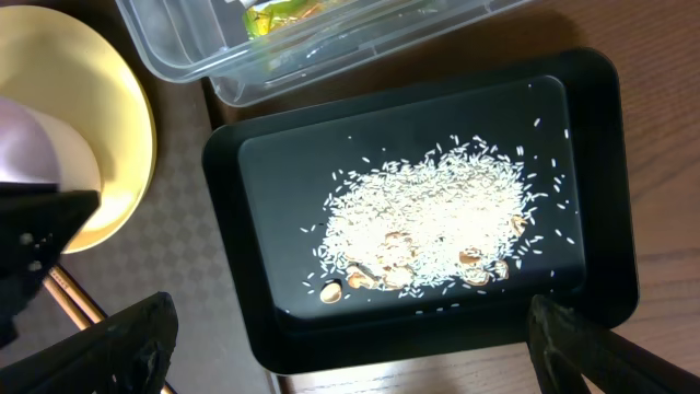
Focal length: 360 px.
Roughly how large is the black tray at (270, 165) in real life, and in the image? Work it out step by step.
Actual size ≈ 27.5 cm
Edge pixels: (231, 266), (626, 181)
Apparent size = √((626 − 231)² + (266 − 181)²) = 404 px
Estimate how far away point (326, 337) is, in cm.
29.1
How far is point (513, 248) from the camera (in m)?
0.27
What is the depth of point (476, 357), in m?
0.29
